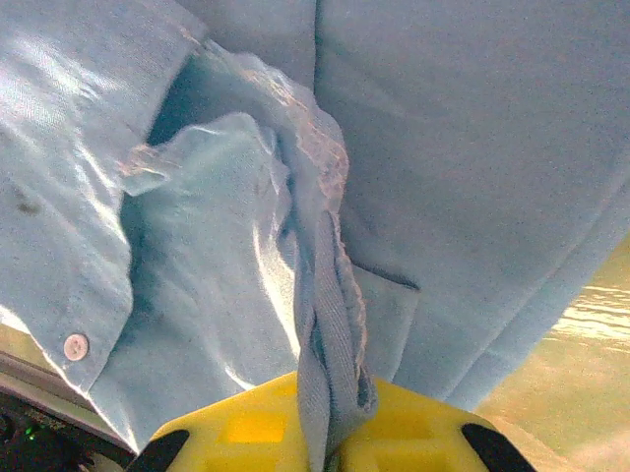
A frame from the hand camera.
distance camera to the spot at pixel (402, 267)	13.3 cm.
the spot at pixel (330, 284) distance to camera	7.6 cm.
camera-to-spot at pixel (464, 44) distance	11.2 cm.
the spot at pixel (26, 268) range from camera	17.2 cm.
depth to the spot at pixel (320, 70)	12.7 cm.
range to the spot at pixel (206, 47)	12.6 cm.
